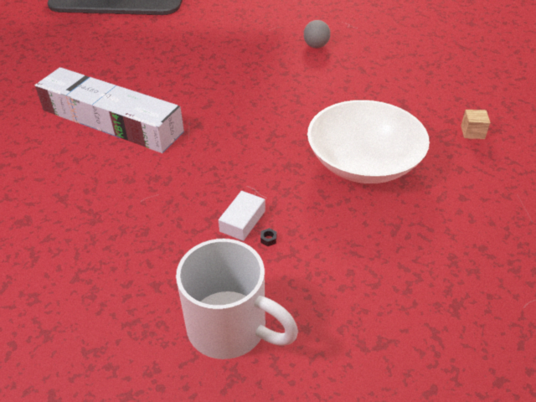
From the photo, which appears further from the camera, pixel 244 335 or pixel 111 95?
pixel 111 95

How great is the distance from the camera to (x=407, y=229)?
1.965 ft

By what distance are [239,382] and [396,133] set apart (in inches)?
13.96

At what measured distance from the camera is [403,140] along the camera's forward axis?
67.6 cm

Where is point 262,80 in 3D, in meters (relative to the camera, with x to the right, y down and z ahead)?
(-0.008, -0.166, 0.796)

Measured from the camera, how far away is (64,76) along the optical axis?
2.410ft

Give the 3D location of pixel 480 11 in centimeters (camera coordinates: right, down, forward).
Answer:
(34.4, -30.7, 93.3)

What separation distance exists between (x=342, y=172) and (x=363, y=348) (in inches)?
7.59

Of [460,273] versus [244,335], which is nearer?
[244,335]

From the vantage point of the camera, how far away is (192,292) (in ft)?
1.675

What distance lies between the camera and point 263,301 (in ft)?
1.495

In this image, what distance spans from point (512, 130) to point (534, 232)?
17.2cm

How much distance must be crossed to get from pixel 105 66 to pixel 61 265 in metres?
0.364

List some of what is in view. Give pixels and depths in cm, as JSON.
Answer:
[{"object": "ball", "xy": [316, 33], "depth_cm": 82.6}, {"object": "bowl", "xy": [368, 141], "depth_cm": 69.4}]

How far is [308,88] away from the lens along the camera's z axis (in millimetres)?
782

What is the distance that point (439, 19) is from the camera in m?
0.914

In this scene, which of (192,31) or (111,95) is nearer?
(111,95)

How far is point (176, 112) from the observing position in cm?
68.5
